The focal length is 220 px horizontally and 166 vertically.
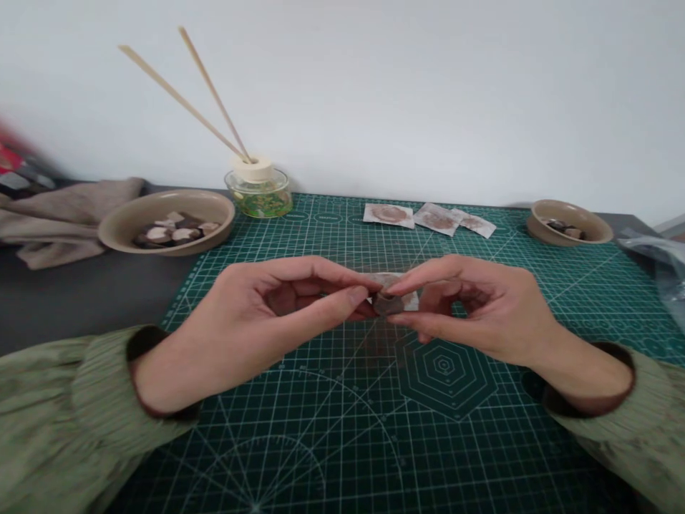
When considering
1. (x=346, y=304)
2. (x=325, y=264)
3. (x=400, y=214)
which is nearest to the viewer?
(x=346, y=304)

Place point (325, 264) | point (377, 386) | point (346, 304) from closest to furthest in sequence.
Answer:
point (346, 304) → point (325, 264) → point (377, 386)

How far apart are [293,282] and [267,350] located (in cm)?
7.7

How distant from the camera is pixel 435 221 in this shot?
0.318 metres

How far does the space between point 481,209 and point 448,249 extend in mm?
145

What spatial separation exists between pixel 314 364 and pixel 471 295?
15.3 centimetres

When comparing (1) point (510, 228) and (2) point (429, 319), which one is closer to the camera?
(2) point (429, 319)

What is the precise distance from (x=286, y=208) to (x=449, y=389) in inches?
12.24

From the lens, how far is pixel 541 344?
131mm

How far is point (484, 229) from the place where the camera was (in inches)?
12.28

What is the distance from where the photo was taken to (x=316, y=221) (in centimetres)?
30.8

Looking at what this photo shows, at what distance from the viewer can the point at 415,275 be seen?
13.9 centimetres

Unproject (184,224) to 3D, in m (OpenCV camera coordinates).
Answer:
(-0.174, -0.047, 0.268)

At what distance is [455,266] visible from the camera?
0.441 ft

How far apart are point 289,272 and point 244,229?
178 mm

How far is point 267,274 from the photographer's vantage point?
142 mm

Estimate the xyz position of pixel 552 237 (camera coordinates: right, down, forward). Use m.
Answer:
(0.293, -0.036, 0.283)

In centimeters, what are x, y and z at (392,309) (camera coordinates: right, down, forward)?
(3.4, 4.7, 14.6)

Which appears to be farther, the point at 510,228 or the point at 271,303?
the point at 510,228

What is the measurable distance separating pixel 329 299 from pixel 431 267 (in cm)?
6.8

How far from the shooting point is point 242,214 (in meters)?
0.305

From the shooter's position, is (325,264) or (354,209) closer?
(325,264)

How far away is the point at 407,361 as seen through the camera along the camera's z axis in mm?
193
